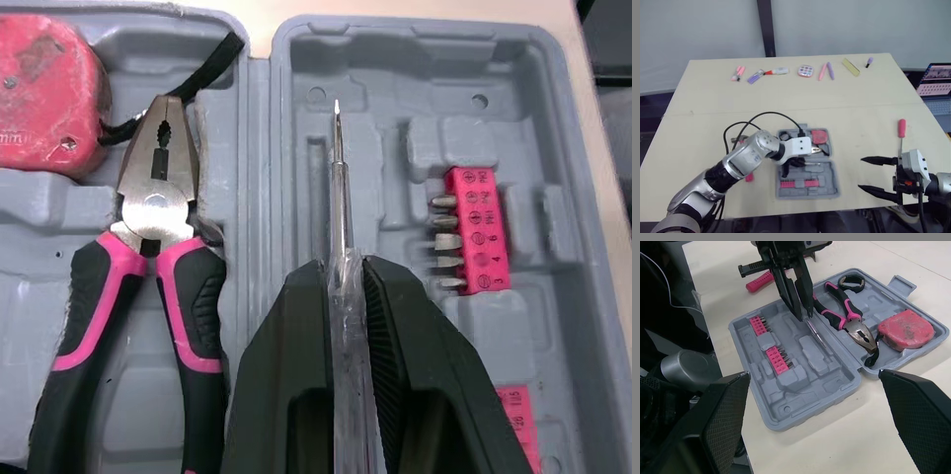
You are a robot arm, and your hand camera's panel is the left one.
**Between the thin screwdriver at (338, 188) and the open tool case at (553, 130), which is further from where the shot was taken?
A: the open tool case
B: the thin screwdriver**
A

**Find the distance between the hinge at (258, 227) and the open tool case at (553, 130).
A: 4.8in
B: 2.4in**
A

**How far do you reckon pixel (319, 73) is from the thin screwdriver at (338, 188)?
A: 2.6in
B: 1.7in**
A

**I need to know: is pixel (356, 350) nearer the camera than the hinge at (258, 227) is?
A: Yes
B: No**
A

